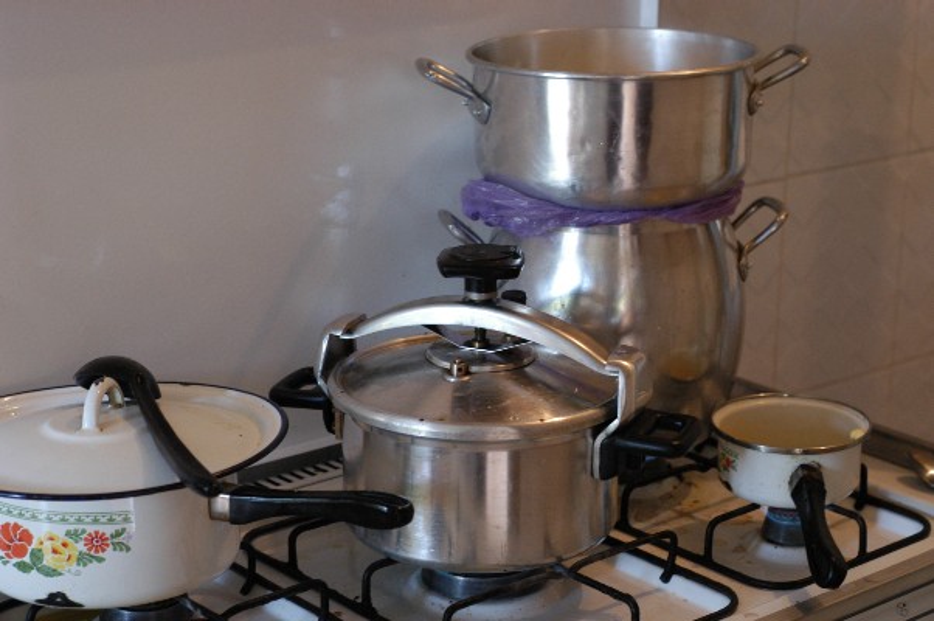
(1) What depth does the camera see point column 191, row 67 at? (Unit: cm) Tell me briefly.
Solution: Roughly 198 cm.
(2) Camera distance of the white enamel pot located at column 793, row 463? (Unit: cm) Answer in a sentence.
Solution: That's 193 cm.
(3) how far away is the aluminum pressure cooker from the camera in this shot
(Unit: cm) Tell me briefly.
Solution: Roughly 174 cm.
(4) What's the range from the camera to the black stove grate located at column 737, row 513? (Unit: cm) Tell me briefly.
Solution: Depth: 198 cm.
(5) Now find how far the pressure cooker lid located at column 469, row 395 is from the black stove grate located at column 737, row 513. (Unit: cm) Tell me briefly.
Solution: approx 33 cm
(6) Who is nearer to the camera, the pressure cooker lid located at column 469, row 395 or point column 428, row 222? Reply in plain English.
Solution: Looks like the pressure cooker lid located at column 469, row 395.
